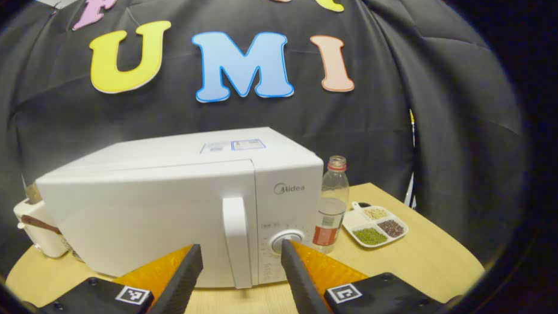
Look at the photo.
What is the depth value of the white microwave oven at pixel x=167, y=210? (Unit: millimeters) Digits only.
171
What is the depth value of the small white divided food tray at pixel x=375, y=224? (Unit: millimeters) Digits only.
419
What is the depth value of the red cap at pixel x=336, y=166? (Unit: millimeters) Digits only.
304
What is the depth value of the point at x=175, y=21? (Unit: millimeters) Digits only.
479
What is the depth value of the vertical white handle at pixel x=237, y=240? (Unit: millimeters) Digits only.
177
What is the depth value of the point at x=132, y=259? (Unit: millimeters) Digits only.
177
